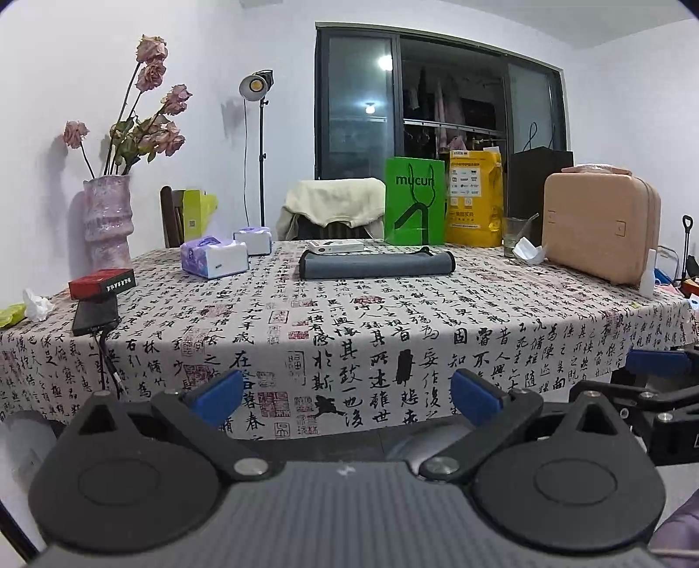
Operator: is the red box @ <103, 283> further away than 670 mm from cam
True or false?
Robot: False
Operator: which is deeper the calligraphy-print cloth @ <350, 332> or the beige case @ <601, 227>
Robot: The beige case
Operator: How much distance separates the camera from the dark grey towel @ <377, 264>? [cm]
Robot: ~59.1 cm
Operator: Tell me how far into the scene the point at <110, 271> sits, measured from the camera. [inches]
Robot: ~20.5 in
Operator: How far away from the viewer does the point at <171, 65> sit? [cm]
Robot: ~95.3 cm
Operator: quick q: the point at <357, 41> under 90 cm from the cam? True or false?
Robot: False
